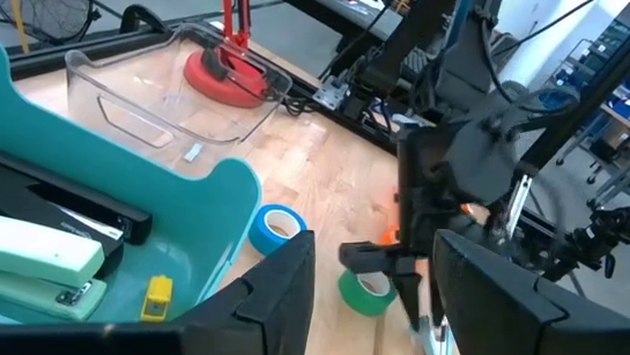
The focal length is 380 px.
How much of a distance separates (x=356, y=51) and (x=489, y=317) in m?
0.920

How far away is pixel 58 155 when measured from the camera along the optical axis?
0.333 m

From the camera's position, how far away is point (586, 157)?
508.5cm

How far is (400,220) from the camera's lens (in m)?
0.385

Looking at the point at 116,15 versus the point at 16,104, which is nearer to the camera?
the point at 16,104

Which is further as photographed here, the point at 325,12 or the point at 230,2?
the point at 325,12

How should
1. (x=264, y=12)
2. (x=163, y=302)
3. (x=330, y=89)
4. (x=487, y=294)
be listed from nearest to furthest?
(x=487, y=294), (x=163, y=302), (x=330, y=89), (x=264, y=12)

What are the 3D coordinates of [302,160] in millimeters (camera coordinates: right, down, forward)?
(-19, -27, 594)

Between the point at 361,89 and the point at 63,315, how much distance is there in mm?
617

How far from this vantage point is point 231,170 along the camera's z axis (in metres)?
0.313

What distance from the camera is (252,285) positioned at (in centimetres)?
7.2

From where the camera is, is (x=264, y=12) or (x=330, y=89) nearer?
(x=330, y=89)

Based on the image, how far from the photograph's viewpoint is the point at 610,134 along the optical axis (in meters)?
4.659

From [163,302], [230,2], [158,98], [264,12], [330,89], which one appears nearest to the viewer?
[163,302]

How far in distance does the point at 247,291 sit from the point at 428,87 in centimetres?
33.7

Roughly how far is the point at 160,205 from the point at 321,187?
10.23 inches

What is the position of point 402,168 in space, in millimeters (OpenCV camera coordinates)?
(90, -10, 380)

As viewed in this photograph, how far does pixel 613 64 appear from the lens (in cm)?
59.2

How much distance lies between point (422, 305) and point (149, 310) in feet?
0.917

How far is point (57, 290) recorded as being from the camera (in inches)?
10.77

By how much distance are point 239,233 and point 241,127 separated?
344 mm

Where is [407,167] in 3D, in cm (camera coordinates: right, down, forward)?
(9.4, -1.1, 37.4)

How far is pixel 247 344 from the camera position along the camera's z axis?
52mm
